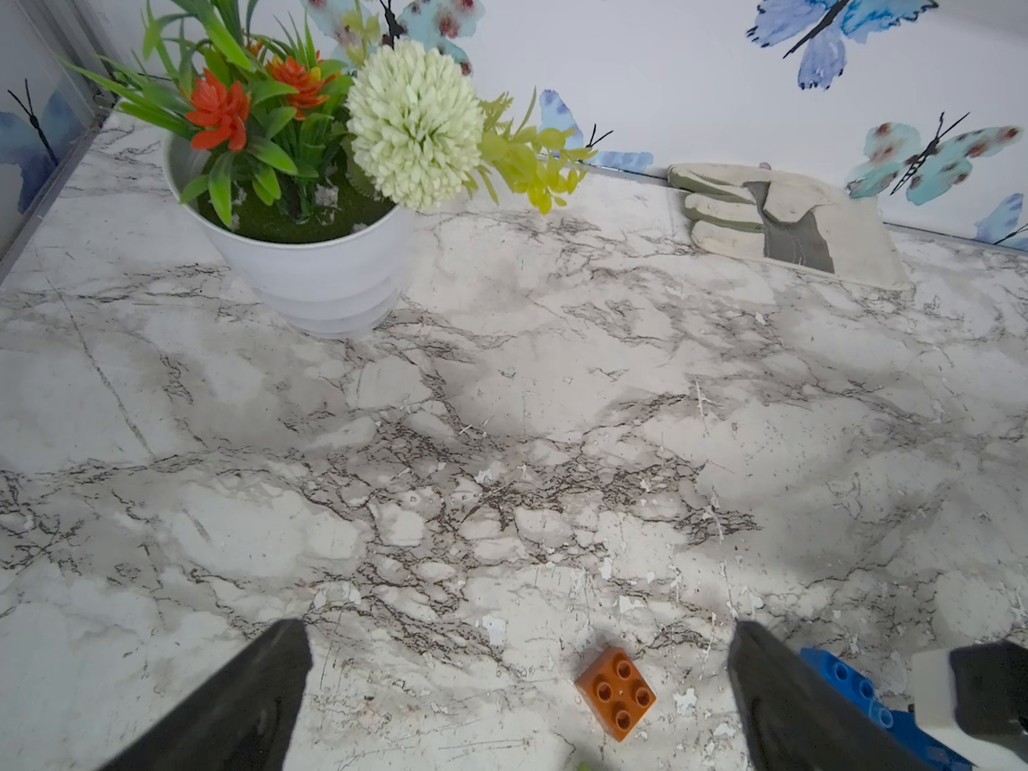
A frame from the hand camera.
(1) Find the true width of the orange brick.
Solution: Just about 3.4 cm.
